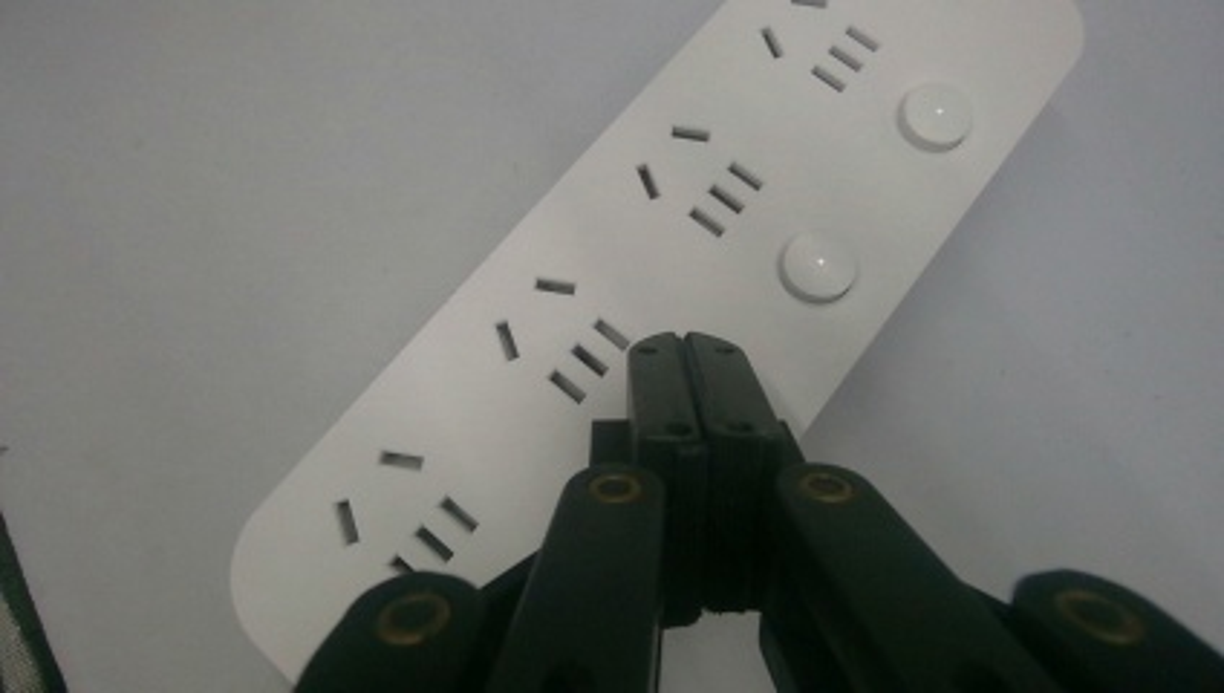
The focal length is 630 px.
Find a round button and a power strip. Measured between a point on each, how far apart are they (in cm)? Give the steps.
Round button: pixel (821, 267), depth ≈ 12.0 cm
Power strip: pixel (477, 420), depth ≈ 11.5 cm
Offset in the image plane ≈ 7.1 cm
Depth offset = 12.0 - 11.5 = 0.5 cm
Total distance = √(offset in the image plane² + depth offset²) = √(7.1² + 0.5²) = 7.1 cm
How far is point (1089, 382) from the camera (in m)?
0.149
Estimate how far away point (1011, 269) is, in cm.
15.6
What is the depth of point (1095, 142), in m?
0.165
